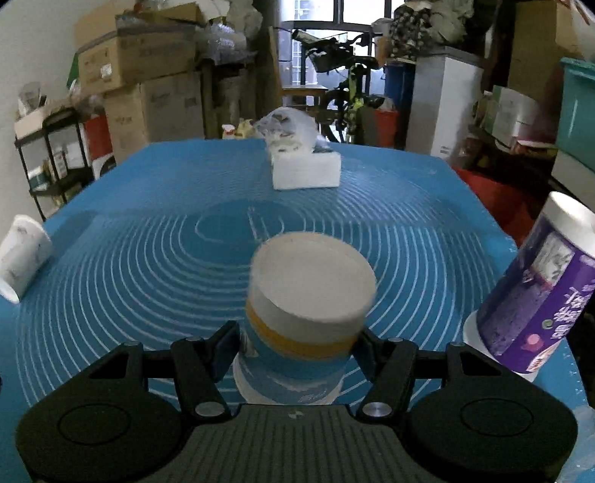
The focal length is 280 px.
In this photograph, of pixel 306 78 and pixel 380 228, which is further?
pixel 306 78

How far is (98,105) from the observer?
93.1 centimetres

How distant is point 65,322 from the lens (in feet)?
0.60

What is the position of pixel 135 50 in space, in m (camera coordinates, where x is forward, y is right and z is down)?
(0.741, -0.592, -0.722)

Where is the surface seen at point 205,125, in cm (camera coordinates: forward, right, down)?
(134.1, -47.6, -61.1)

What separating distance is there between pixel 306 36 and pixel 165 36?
0.77m

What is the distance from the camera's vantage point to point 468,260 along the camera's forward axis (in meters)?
0.26

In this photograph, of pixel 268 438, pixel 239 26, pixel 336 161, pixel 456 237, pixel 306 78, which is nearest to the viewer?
pixel 268 438

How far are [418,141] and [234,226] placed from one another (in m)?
1.70

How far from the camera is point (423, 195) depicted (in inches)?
15.09

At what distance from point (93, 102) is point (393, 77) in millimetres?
2200

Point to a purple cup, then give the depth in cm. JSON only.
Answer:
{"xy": [539, 295], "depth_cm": 11.1}

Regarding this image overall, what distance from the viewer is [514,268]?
136mm

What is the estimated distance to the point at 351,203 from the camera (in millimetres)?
350

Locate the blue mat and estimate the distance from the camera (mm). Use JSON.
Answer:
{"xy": [145, 261], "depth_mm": 254}

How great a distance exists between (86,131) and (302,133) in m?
1.11

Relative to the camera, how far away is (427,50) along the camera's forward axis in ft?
4.42

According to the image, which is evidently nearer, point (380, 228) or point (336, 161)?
point (380, 228)

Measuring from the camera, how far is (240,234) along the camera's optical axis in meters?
0.29
